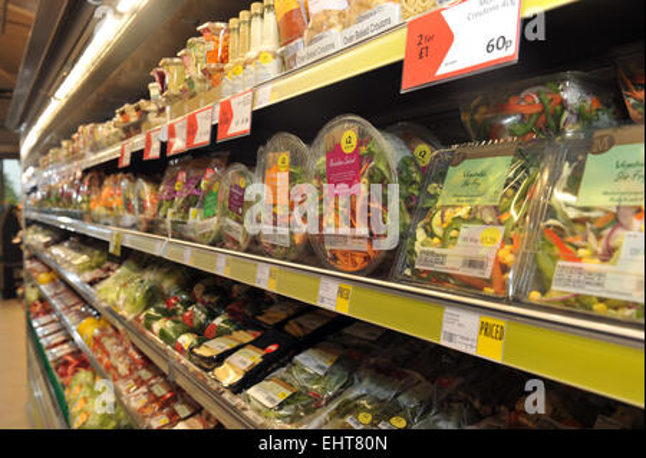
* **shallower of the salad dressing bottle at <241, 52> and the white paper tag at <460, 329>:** The white paper tag
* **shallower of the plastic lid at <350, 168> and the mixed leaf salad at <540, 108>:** The mixed leaf salad
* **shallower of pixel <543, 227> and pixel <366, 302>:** Pixel <543, 227>
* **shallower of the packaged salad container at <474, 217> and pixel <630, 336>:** Pixel <630, 336>
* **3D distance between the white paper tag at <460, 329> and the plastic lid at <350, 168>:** 325 mm
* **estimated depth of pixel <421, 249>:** 702 mm
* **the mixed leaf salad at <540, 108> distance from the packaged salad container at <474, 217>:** 177 mm
